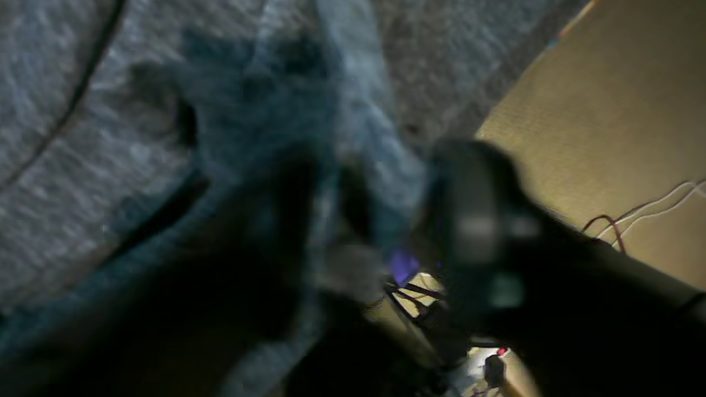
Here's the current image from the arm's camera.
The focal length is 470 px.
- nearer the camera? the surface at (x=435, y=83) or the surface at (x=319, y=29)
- The surface at (x=319, y=29) sits closer.
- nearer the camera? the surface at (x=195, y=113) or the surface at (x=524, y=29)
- The surface at (x=195, y=113) sits closer.
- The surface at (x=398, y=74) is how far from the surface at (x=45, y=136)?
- I'd say 10.4 centimeters.
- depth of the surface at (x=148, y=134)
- 14.0 centimeters from the camera.
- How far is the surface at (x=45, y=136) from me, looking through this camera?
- The surface at (x=45, y=136) sits about 13.6 centimeters away.
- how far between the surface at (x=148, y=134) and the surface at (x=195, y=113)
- 1.6 centimeters
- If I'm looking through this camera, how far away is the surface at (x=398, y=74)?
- Estimated at 15.5 centimeters.
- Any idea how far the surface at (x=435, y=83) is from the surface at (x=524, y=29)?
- Looks like 4.0 centimeters.
